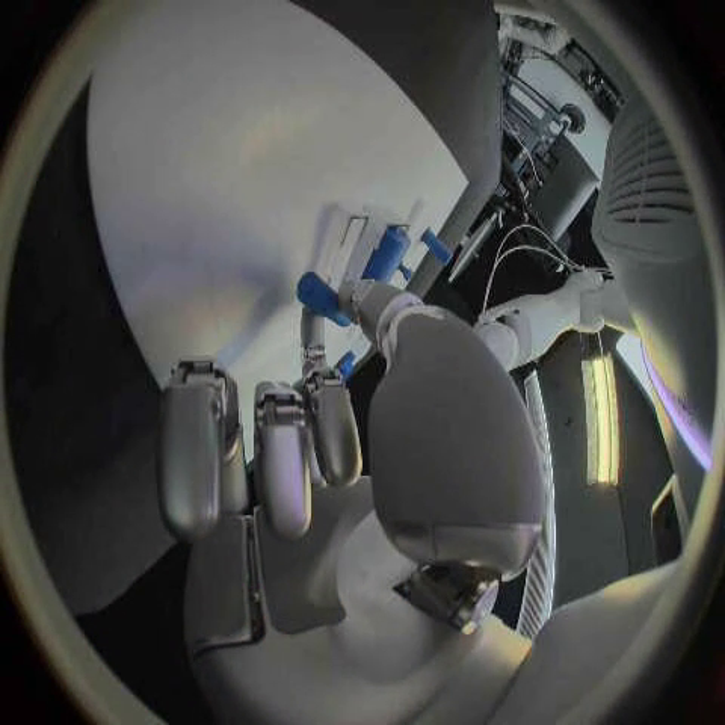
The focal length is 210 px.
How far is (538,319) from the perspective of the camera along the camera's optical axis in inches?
12.27

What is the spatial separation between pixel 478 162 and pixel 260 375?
14.84 inches

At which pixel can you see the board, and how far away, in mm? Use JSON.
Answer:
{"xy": [228, 198], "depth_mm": 60}

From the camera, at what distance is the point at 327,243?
0.123 meters

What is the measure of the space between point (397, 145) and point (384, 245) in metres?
0.058

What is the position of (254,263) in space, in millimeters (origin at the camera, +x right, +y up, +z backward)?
(-53, 40, -92)

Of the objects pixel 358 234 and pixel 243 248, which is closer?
pixel 243 248

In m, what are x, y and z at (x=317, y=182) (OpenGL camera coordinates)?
(-0.020, 0.073, -0.087)

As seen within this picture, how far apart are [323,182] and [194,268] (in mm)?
71

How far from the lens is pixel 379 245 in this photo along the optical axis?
138 mm

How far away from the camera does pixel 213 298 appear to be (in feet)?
0.274

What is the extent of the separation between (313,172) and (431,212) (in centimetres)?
19.1

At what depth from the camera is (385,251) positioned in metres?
0.139

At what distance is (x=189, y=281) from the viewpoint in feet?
0.221

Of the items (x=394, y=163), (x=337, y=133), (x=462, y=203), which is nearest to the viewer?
(x=337, y=133)

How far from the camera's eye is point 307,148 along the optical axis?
0.228ft

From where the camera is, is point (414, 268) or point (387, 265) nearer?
point (387, 265)

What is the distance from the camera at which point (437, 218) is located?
246 mm
